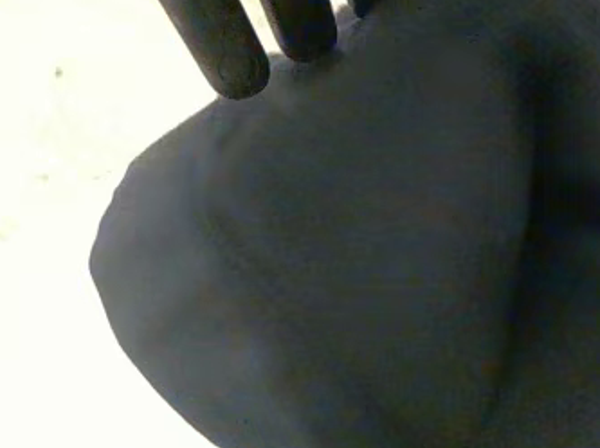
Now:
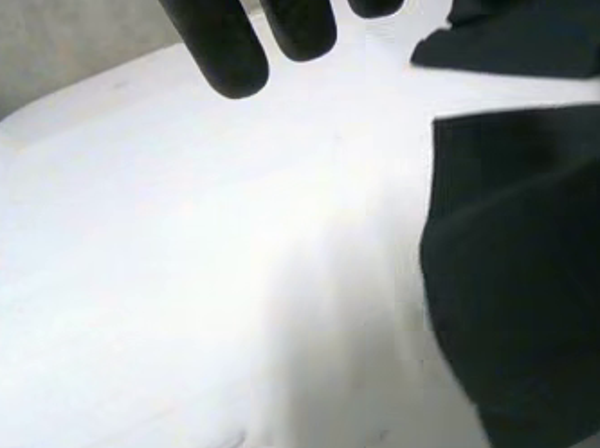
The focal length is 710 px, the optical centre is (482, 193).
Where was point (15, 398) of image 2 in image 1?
out of view
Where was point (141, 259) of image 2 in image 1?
out of view
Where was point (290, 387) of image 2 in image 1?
out of view
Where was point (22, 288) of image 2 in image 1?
out of view
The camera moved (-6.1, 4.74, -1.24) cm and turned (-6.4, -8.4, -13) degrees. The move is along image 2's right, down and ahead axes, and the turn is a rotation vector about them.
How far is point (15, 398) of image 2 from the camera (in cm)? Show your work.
Match in image 1: out of view, so can't triangulate
Estimated depth ≈ 27.7 cm
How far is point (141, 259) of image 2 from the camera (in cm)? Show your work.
Match in image 1: out of view, so can't triangulate
Estimated depth ≈ 34.1 cm
